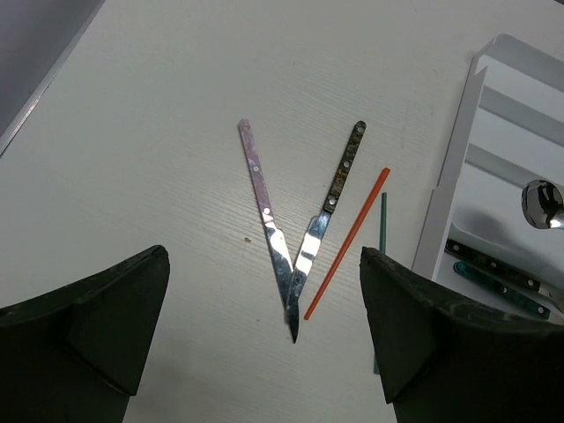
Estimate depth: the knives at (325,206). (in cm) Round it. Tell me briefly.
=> About 37 cm.
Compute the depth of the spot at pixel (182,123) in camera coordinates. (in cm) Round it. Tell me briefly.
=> I'd estimate 37 cm.
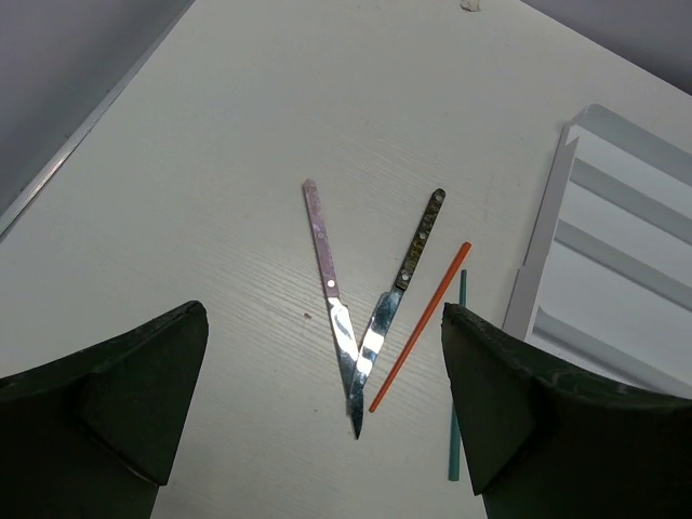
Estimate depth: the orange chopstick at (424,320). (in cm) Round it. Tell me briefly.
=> About 39 cm.
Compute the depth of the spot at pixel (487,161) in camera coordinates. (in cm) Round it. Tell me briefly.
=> I'd estimate 46 cm.
